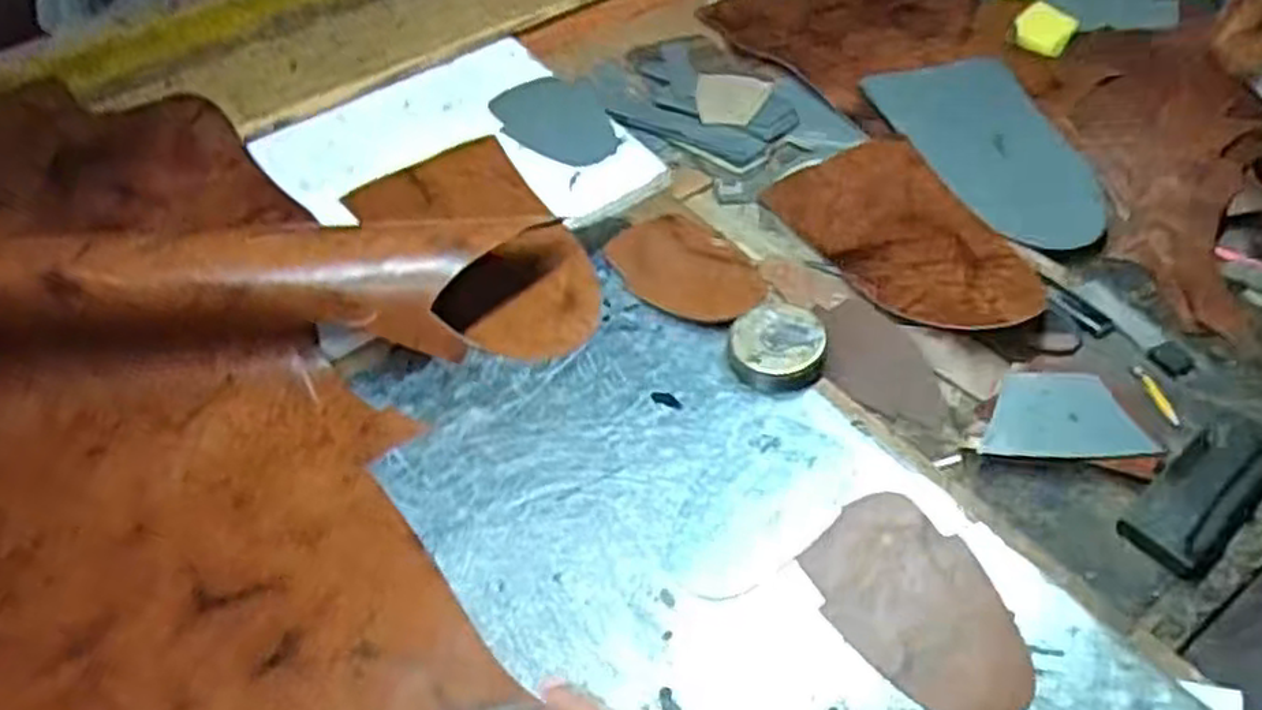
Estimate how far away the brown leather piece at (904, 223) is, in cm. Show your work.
Edges: (825, 160), (997, 329)
True size ≈ 22.4 cm
Size in the image = √((997 - 825)² + (329 - 160)²) = 241 px
Focal length ≈ 910 px
Distance from the camera = focal length × true size / size in the image = 910 × 22.4 / 241 = 84.6 cm
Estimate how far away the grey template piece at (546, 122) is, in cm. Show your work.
Edges: (494, 97), (616, 151)
True size ≈ 14.0 cm
Size in the image = √((616 - 494)² + (151 - 97)²) = 133 px
Distance from the camera = focal length × true size / size in the image = 910 × 14.0 / 133 = 95.8 cm
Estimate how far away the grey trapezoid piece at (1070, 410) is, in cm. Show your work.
Edges: (976, 442), (1163, 448)
True size ≈ 14.0 cm
Size in the image = √((1163 - 976)² + (448 - 442)²) = 187 px
Distance from the camera = focal length × true size / size in the image = 910 × 14.0 / 187 = 68.1 cm
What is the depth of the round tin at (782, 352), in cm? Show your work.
Edges: (727, 346), (826, 346)
True size ≈ 8.0 cm
Size in the image = 826 - 727 = 99 px
Distance from the camera = focal length × true size / size in the image = 910 × 8.0 / 99 = 73.5 cm
